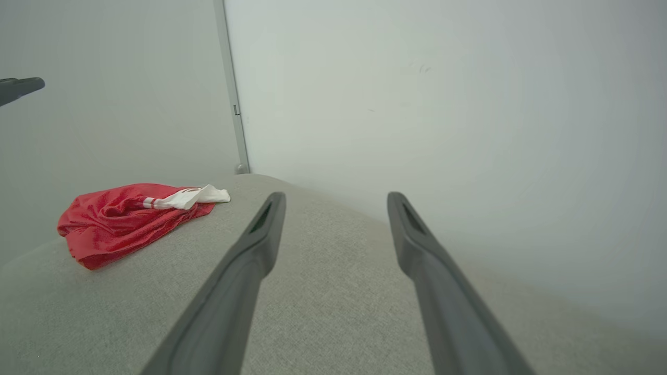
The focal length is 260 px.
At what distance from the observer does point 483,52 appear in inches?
16.65

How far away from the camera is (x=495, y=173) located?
0.464 metres

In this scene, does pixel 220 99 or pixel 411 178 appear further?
pixel 220 99

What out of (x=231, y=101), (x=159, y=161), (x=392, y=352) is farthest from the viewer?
(x=231, y=101)

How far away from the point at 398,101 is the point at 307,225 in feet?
1.078

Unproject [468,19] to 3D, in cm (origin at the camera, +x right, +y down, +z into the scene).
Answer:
(23.4, -28.2, 42.3)

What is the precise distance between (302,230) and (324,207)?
100 mm

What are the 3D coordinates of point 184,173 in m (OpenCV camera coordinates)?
(-0.496, -0.038, 0.850)

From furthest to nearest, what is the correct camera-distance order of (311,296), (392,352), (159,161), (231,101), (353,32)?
(231,101) → (159,161) → (353,32) → (311,296) → (392,352)

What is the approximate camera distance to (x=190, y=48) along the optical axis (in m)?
0.761

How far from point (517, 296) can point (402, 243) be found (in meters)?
0.334

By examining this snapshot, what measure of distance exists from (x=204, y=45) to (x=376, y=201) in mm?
717

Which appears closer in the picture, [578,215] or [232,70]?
[578,215]

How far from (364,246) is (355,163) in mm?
314

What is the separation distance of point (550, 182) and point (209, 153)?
94.3 cm

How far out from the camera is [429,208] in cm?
56.8

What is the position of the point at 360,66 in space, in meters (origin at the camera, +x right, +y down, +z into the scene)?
(0.066, -0.269, 0.577)

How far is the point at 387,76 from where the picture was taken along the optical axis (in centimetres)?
54.3

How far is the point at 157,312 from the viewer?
27.3cm

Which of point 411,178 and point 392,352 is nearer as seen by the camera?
point 392,352

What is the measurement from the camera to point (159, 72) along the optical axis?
718mm

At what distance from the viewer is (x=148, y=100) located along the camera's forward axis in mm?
715

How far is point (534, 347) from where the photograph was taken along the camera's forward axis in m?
0.245
